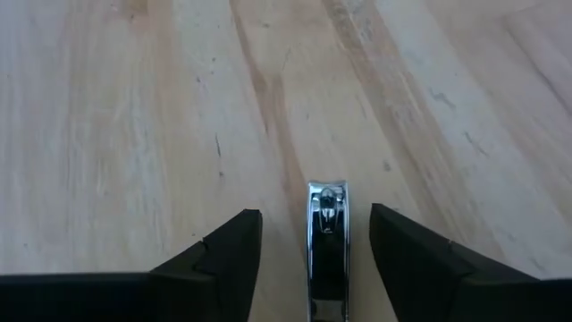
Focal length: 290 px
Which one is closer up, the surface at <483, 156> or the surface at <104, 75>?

the surface at <483, 156>

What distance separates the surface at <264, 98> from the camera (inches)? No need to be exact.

about 5 in

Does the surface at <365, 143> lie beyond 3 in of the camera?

yes

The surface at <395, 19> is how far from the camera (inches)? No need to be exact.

about 5 in

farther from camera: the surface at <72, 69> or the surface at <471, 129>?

the surface at <72, 69>

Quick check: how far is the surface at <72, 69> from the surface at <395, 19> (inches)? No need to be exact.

about 6 in

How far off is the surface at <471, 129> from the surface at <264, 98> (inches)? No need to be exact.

about 3 in

